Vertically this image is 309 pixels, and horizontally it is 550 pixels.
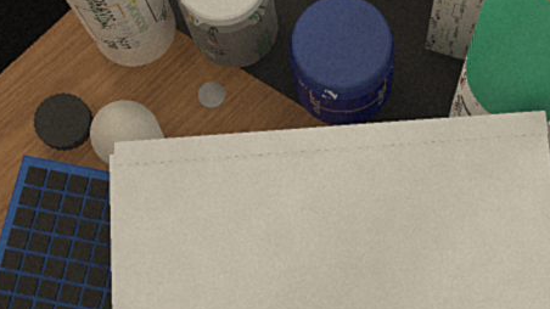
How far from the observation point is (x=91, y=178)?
2.786 feet

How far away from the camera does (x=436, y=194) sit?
60.7 centimetres

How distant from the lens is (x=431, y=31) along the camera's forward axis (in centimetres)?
83.3

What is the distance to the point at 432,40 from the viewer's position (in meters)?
0.85

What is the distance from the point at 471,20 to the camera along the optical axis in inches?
30.94
